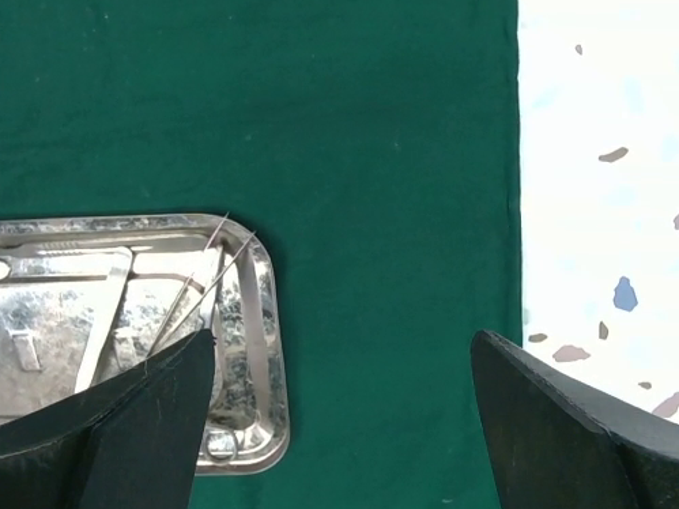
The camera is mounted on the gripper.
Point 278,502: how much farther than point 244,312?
4.7 cm.

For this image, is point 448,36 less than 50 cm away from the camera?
Yes.

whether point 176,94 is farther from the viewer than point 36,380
No.

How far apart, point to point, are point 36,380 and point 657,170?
36.4 cm.

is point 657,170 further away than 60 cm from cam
No.

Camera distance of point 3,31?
25.3 cm.

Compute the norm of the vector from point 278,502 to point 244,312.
13.9 cm.

